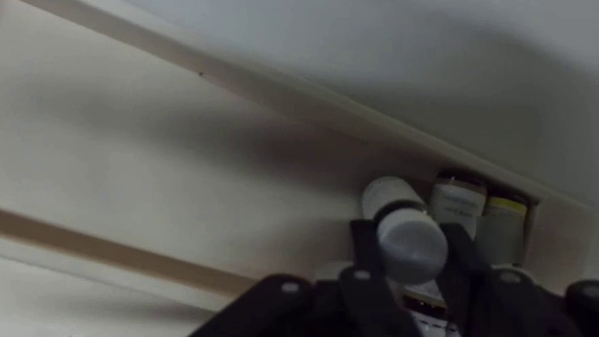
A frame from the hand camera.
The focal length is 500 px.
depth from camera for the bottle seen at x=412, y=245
0.159m
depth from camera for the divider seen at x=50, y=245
0.180m
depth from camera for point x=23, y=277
0.179m
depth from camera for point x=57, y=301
0.182m
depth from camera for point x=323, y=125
0.217m
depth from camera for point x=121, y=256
0.188m
